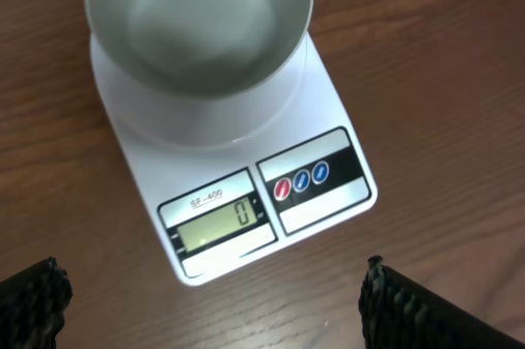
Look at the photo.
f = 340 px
In this wrist-cam shot, is the white scale at x=248, y=163 on the left or the right side of the fingers? Answer in a sentence.
To reach the white scale at x=248, y=163, the hand has to go right.

how much do we shift the wrist sideways to center the fingers on the red button at x=282, y=185
(Unit: inches) Answer in a sentence.
With respect to the gripper tips, the lateral displacement of the red button at x=282, y=185 is 1.8 in right.

What distance separates the red button at x=282, y=185 from the camera (inches)? Answer in a sentence.
In this image, the depth of the red button at x=282, y=185 is roughly 9.1 in.

What is the depth gap between the gripper fingertips and the white scale at x=248, y=163, along the approach direction only (inches)? Answer in a sentence.
The gripper's remaining advance to be level with the white scale at x=248, y=163 is 5.4 in.

